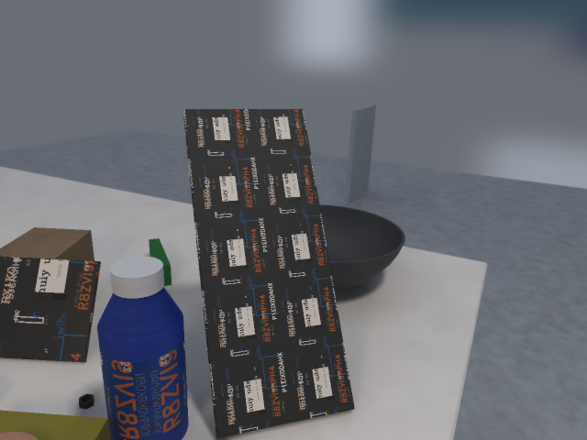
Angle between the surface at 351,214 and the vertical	21 deg
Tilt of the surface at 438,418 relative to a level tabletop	0 deg
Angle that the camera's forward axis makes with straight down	70 deg
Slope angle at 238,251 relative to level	55 deg
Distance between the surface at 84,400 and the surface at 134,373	9.6 centimetres
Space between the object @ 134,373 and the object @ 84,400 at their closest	2.4 centimetres
